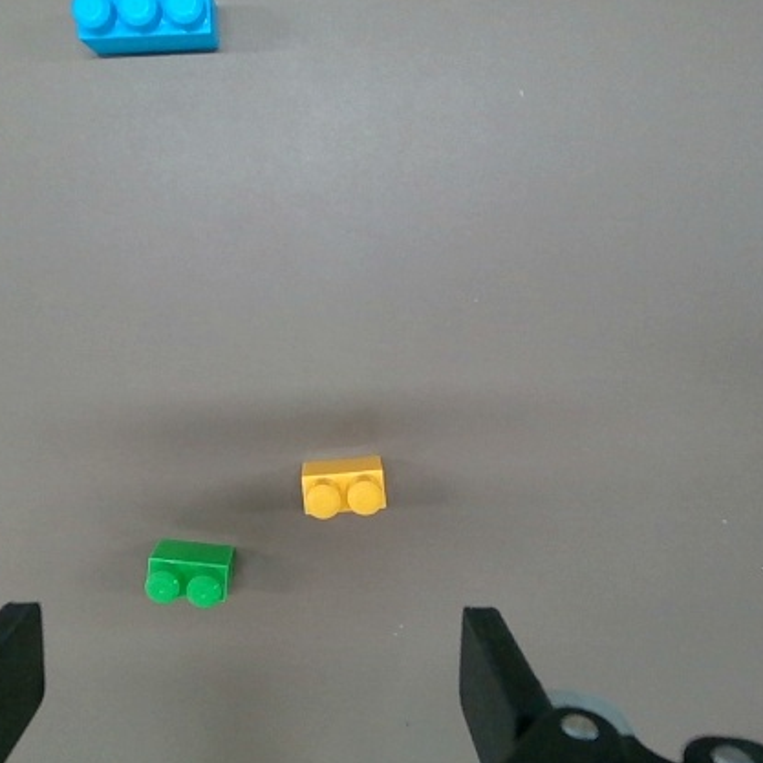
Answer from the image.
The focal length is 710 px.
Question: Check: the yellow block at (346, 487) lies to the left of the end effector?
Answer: No

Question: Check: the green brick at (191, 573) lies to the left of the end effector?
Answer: Yes

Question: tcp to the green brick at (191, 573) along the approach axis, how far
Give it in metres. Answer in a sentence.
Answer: To be level with the green brick at (191, 573), the gripper must still advance 0.356 metres.

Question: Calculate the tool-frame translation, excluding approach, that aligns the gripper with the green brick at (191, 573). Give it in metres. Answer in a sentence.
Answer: To line the gripper up with the green brick at (191, 573) in its own frame, it should move 0.072 metres to the left and 0.135 metres down.

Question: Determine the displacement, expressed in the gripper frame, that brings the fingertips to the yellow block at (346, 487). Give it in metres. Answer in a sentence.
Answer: Measured from the fingertips in the tool frame, the yellow block at (346, 487) lies 0.045 metres to the right, 0.072 metres down and 0.369 metres forward.

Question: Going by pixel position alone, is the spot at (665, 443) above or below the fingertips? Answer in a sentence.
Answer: In the photo, the spot at (665, 443) is above the fingertips.

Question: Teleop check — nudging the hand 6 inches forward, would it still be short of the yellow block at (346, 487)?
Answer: Yes

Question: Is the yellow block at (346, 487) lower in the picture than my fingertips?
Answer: No.

